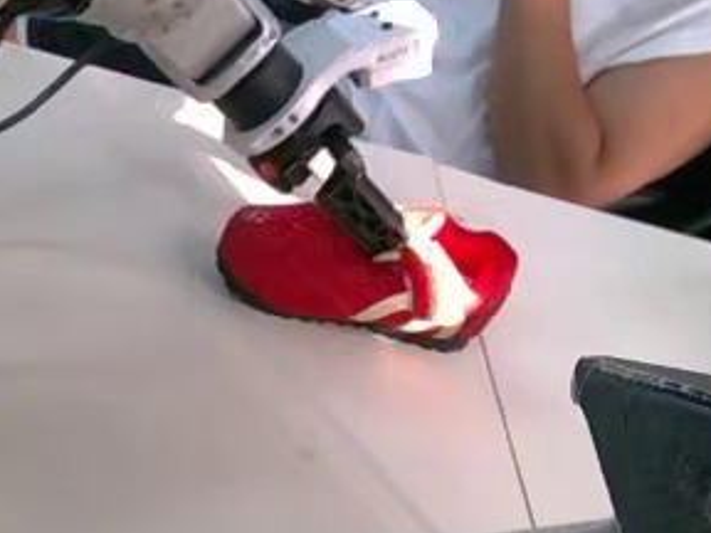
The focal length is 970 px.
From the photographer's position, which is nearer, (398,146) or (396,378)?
(396,378)

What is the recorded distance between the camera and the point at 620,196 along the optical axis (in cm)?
96.5

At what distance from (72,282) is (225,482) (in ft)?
0.441

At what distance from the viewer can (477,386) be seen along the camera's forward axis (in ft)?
1.806

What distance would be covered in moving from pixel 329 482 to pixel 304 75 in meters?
0.200

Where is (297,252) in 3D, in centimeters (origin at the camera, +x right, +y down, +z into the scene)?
(-3.2, -0.7, 51.4)

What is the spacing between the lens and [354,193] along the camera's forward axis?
1.700 feet

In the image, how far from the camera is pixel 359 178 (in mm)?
520

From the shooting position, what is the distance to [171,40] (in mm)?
459

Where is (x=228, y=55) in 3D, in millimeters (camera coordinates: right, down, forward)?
(-63, -102, 474)

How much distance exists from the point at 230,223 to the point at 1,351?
0.496 feet

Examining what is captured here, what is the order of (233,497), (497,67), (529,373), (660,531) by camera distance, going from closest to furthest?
(660,531) → (233,497) → (529,373) → (497,67)

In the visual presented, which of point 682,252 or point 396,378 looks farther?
point 682,252

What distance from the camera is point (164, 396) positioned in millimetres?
448

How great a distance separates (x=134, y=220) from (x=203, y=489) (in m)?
0.182

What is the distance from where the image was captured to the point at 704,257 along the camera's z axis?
0.778 meters

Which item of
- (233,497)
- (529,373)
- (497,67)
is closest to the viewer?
(233,497)

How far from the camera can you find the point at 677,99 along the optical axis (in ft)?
3.188

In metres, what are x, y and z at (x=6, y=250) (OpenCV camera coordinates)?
(-0.177, -0.009, 0.475)

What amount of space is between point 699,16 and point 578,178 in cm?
20.1

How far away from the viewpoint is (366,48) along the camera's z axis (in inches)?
19.62

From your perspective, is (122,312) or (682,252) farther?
(682,252)

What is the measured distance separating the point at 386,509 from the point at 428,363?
11.5 cm
